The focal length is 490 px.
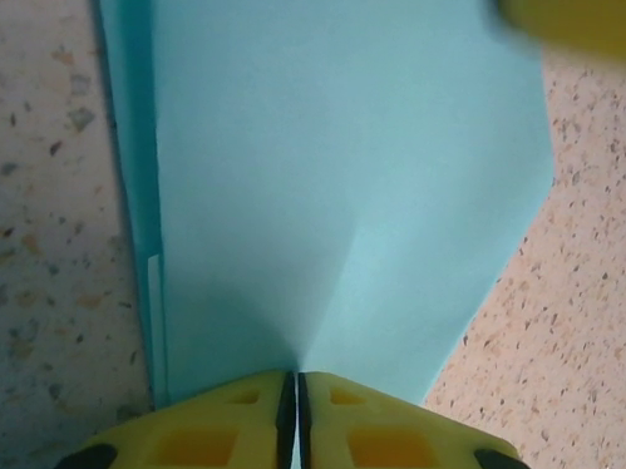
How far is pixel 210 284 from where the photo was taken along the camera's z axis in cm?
7.8

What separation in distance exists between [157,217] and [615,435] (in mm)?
192

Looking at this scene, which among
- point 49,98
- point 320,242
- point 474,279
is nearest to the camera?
point 49,98

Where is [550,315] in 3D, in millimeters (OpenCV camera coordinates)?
(67, 23, 142)

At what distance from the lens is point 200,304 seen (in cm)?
7.8

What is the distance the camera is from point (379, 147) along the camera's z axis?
8.8cm

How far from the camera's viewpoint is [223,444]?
7.0 cm

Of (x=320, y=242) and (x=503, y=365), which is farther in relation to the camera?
(x=503, y=365)

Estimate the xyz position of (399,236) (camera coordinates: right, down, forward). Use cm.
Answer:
(1.7, 0.0, 9.7)

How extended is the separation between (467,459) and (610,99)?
4.51 inches

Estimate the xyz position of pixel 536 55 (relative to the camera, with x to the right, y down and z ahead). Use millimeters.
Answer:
(48, -39, 106)

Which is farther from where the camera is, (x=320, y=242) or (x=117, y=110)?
(x=320, y=242)

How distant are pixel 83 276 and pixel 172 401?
0.027m

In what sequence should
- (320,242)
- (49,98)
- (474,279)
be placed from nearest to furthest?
(49,98)
(320,242)
(474,279)

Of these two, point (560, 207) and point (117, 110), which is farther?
point (560, 207)

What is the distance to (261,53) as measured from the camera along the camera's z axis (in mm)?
72

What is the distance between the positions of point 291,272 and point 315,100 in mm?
29

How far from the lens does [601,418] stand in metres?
0.176

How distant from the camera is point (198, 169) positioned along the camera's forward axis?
0.072 metres

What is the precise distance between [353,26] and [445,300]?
6.3 centimetres

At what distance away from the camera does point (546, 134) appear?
119 mm

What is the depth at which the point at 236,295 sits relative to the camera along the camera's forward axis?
81 millimetres

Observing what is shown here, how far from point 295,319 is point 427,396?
0.050 meters
